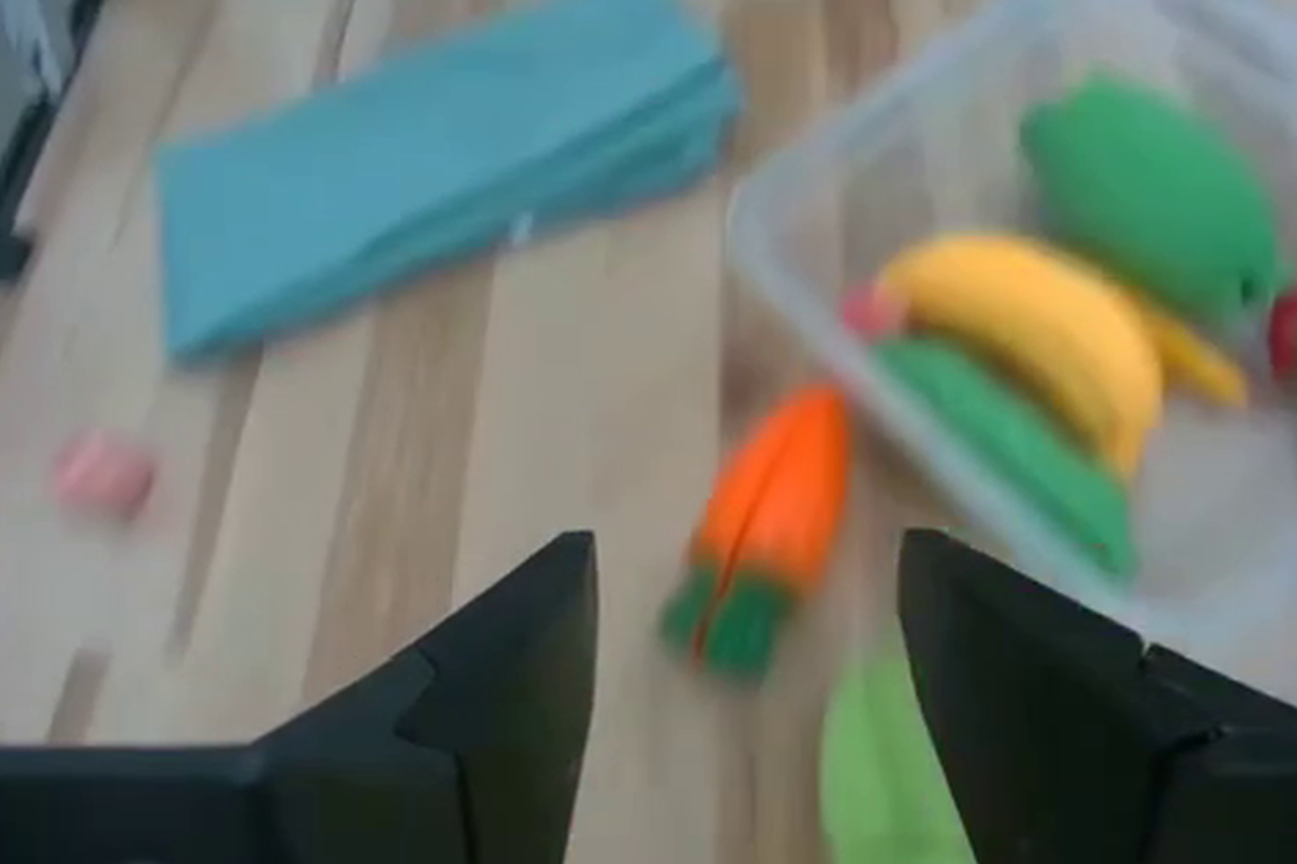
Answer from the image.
how wide the yellow banana at (988, 286) is (cm)? Answer: 3.9 cm, roughly.
Please tell me how long the yellow banana at (988, 286) is. In cm, please. Answer: 8.2 cm end to end.
